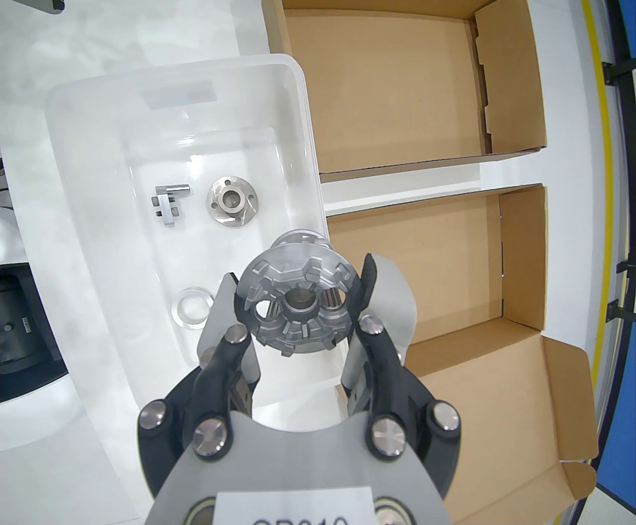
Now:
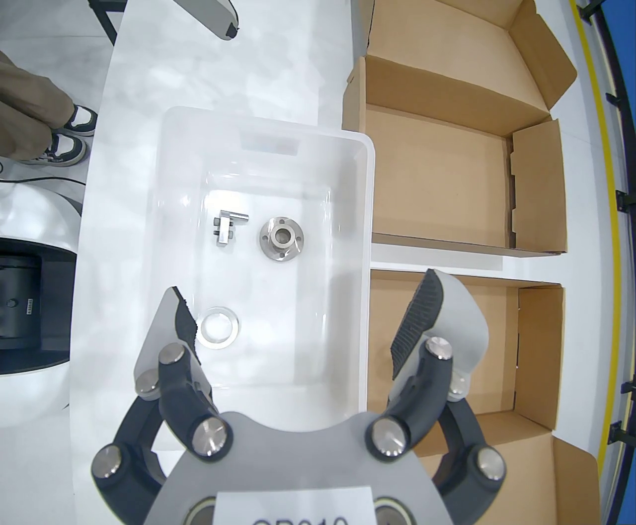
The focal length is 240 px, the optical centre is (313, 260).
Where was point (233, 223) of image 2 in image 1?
[174, 198]
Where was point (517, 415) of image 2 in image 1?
[506, 321]
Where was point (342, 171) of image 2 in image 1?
[277, 107]
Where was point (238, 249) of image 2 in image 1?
[190, 224]
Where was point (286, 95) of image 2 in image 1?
[192, 25]
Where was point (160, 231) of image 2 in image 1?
[90, 231]
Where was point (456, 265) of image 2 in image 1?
[430, 185]
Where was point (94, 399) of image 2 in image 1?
[103, 398]
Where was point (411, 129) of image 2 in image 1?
[354, 32]
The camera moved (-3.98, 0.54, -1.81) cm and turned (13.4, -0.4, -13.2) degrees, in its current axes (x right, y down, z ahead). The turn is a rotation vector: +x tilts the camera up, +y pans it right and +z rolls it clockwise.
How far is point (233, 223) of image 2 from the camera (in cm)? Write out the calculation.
Same point in image 1: (174, 198)
Lens distortion: small
Corrected for the turn = (174, 198) rotated by (-13.4, 0.4, 13.2) degrees = (193, 227)
Shift in x = 193 - 233 = -40 px
Pixels from centre = 193 - 313 = -120 px
Depth = (focal length × move right - pixels from centre × move ahead) / shift = (240 × (-3.98) - (-120) × (-1.81)) / (-40) = (-955.2 - 217.2) / (-40) = -1172.4 / (-40) = 29.3 cm
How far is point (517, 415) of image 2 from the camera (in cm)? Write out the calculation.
Same point in image 1: (506, 321)
Lens distortion: too large to triangulate
Estimated depth ≈ 34.0 cm
